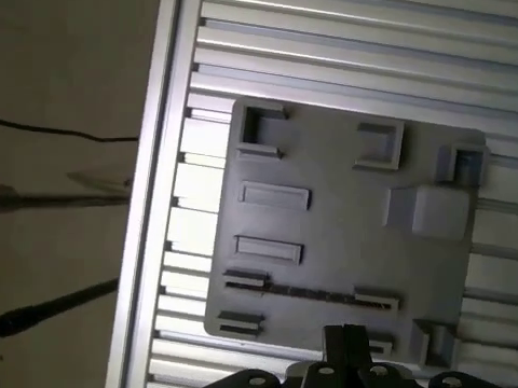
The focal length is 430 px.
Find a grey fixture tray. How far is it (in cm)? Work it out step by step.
Position in the image: (345, 220)
Edges: (219, 214), (468, 251)
Span in pixels = sqrt((468 - 219)**2 + (251 - 214)**2) = 252 px
Physical span ~ 21.6 cm
Distance = focal length * physical span / span in pixels = 430 * 21.6 / 252 = 36.9 cm
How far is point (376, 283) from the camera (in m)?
0.365
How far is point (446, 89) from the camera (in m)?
0.366
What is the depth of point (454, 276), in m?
0.366
